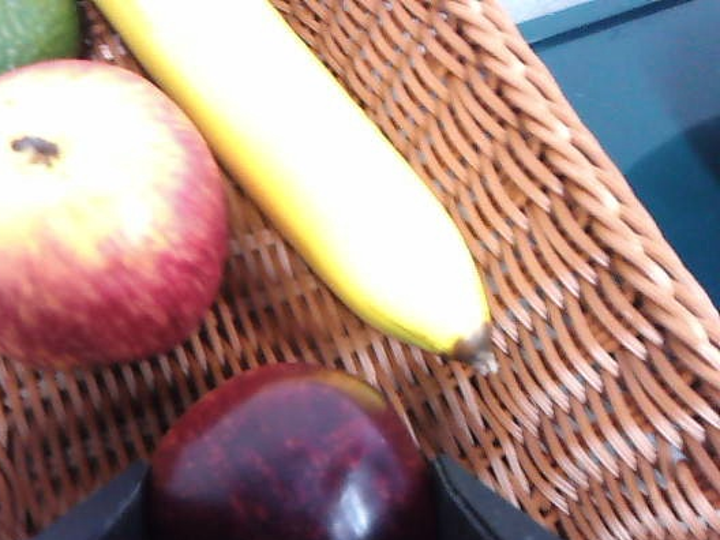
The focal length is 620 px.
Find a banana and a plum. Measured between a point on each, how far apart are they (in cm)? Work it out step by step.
Banana: at (311, 164), depth ≈ 15.7 cm
Plum: at (291, 506), depth ≈ 9.8 cm
Gap in the image plane ≈ 7.0 cm
Depth gap = 15.7 - 9.8 = 5.9 cm
Straight-line distance = sqrt(gap in the image plane^2 + depth gap^2) = sqrt(7.0^2 + 5.9^2) = 9.2 cm
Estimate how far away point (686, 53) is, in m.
0.232
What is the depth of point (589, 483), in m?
0.156
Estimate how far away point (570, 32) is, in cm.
23.5
